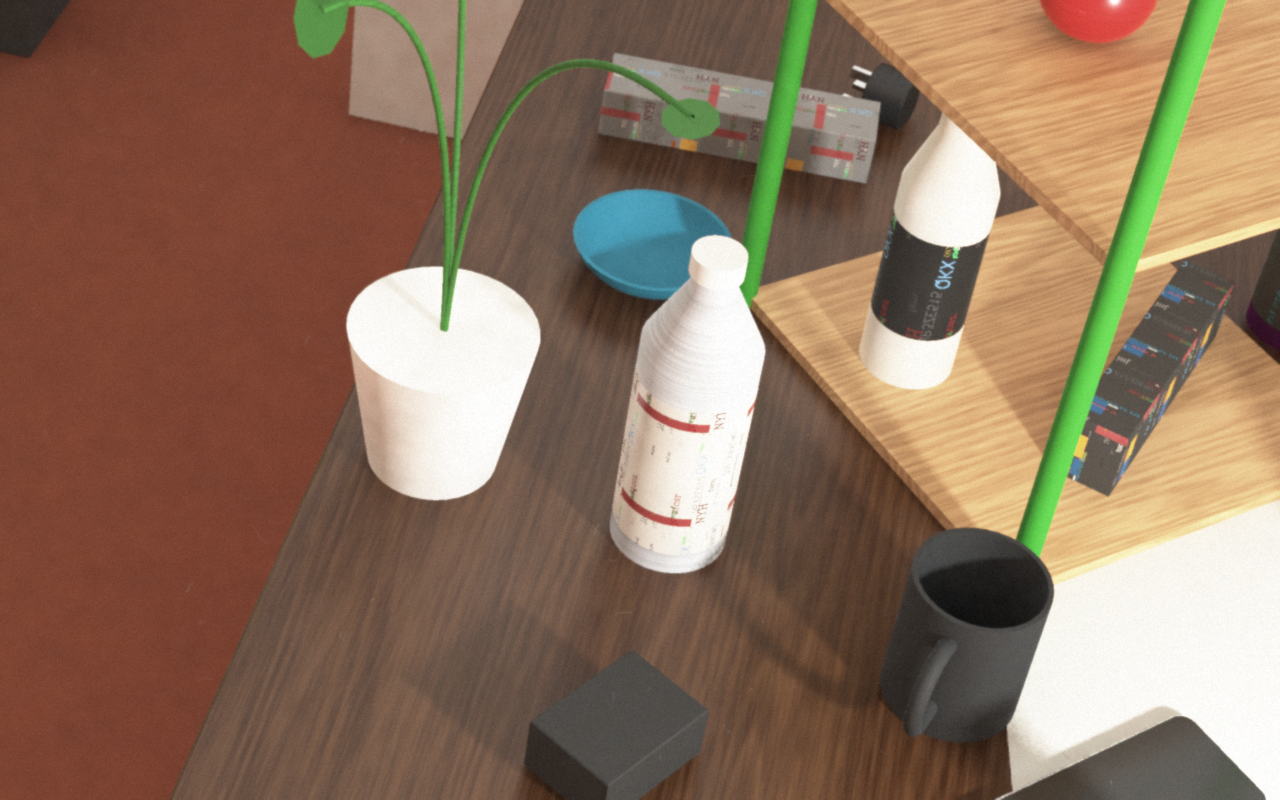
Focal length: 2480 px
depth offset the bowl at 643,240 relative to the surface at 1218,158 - 0.29 meters
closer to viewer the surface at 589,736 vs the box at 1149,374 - the surface at 589,736
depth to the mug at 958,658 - 1.31 meters
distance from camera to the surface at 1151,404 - 1.50 meters
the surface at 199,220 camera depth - 2.70 meters
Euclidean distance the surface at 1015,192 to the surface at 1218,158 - 0.39 meters
